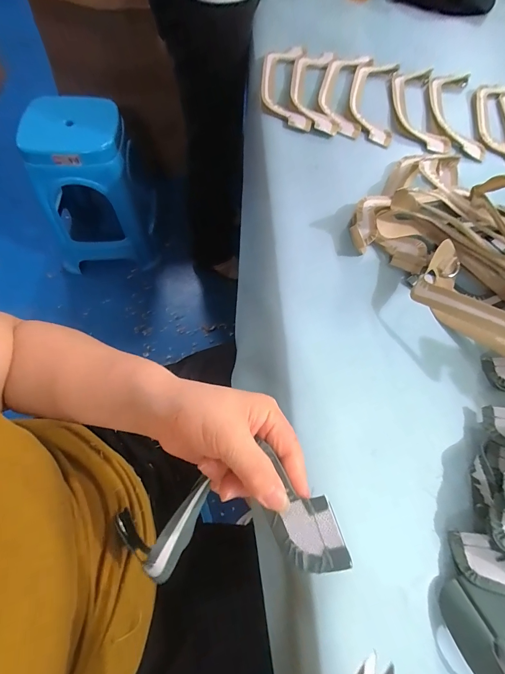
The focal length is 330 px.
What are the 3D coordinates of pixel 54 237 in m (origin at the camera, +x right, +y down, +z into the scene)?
(-0.694, -0.350, 1.145)

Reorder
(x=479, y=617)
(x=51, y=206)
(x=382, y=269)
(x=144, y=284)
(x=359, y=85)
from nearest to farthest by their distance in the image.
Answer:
(x=479, y=617) < (x=382, y=269) < (x=359, y=85) < (x=51, y=206) < (x=144, y=284)

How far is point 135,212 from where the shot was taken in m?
1.577

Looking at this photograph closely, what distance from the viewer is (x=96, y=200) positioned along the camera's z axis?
1.304 metres

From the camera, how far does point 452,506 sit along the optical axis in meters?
0.299

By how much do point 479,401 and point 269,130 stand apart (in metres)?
0.499

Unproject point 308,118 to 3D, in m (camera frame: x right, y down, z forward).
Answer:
(0.094, -0.363, 0.544)

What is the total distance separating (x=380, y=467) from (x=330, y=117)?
21.38 inches

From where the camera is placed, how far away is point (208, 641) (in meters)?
0.350

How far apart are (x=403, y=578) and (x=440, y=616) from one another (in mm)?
36

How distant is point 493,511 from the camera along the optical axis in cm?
27.7

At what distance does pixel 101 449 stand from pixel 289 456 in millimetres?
273

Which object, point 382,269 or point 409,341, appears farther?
point 382,269

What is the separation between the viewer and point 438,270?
404 millimetres

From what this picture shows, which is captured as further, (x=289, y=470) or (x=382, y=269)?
(x=382, y=269)

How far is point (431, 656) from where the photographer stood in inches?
9.85

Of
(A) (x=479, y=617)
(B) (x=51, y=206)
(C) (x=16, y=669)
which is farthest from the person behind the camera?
(B) (x=51, y=206)

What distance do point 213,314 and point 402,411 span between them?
3.177ft

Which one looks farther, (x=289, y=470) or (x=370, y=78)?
(x=370, y=78)

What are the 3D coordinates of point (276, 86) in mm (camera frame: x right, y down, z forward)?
(44, -452, 592)

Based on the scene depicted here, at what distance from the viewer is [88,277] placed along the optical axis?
1230 mm

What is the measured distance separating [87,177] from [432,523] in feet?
3.674

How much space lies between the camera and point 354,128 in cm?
55.1
